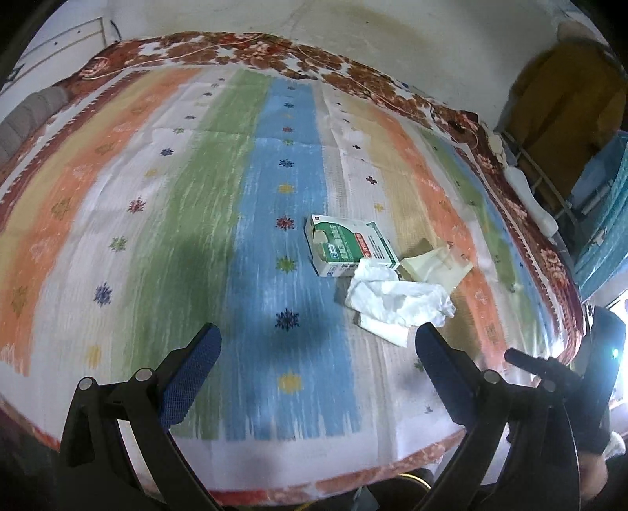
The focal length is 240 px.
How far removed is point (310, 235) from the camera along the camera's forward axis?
27.3 cm

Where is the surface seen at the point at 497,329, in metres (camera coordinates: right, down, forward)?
(0.311, 0.121, 0.320)

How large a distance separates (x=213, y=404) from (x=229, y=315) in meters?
0.081

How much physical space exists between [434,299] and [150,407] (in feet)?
0.890

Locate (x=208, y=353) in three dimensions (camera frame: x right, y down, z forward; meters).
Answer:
(-0.048, 0.041, 0.093)

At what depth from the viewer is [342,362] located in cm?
21.2

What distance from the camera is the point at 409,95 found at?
80.4 cm

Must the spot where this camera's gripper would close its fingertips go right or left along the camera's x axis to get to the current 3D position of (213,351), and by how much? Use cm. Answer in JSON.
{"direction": "left", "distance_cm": 4.8}

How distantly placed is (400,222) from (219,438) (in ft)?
1.179

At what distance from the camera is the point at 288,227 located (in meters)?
0.281

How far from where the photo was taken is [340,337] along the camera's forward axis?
0.741ft

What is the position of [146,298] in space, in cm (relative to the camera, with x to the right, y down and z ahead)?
(-15.7, 3.6, 17.9)

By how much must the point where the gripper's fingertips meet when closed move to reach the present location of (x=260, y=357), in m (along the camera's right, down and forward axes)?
(-0.050, 0.050, 0.062)

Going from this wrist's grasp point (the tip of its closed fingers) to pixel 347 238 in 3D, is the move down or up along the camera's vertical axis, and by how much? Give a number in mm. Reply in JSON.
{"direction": "up", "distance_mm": 58}

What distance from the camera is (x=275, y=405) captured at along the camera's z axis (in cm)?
17.3

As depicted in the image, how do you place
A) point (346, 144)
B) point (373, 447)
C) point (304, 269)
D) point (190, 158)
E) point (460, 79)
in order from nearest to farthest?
point (373, 447) → point (304, 269) → point (190, 158) → point (346, 144) → point (460, 79)

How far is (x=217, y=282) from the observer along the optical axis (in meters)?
0.216

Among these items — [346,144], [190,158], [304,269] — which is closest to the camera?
[304,269]

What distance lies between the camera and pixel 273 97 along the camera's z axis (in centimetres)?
46.9

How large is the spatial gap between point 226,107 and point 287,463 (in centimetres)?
55.7

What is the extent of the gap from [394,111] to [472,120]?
1.916 ft

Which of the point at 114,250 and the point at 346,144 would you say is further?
the point at 346,144

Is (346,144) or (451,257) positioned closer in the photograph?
(451,257)

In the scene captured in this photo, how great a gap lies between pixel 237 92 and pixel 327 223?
436mm

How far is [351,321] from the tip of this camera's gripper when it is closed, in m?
0.117

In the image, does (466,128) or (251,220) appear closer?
(251,220)

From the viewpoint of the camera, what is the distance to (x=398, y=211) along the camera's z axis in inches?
14.61
